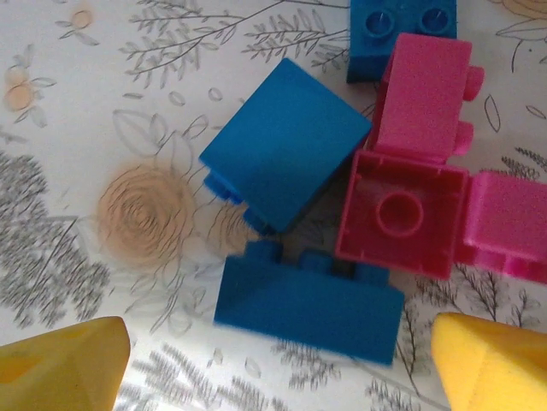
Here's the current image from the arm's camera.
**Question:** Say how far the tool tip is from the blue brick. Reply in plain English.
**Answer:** 5.3cm, roughly.

